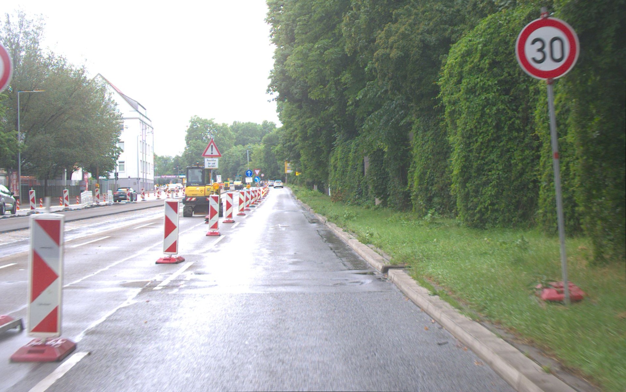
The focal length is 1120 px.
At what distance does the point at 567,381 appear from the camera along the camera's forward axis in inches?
308

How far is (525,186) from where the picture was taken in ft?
84.8

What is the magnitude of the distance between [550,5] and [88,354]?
1846cm

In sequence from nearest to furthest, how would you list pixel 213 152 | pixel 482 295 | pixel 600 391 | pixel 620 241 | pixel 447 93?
pixel 600 391
pixel 482 295
pixel 620 241
pixel 447 93
pixel 213 152

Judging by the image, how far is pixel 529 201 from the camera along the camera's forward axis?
25783 millimetres

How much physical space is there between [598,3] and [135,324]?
23.8ft

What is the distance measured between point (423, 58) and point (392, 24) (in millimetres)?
4820

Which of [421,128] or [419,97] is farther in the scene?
[421,128]

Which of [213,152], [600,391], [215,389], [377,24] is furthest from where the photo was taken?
[213,152]

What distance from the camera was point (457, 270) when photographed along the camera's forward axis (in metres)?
16.6

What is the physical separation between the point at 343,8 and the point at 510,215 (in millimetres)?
16870

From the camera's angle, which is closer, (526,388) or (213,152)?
(526,388)

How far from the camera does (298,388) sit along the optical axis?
8402 mm

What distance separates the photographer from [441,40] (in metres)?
33.3

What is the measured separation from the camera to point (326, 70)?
140 ft

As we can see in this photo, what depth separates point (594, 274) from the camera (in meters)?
14.3

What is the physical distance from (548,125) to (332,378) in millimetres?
14492

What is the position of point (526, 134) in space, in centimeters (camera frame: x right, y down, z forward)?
(500, -132, 2591)

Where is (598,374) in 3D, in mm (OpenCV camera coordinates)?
(1983, 1249, 7704)

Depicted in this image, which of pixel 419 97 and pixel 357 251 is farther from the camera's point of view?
pixel 419 97

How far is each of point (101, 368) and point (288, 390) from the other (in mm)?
1933

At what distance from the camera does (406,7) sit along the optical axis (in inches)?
1569

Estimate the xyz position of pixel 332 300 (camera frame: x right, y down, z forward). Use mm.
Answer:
(295, 1479, 15335)
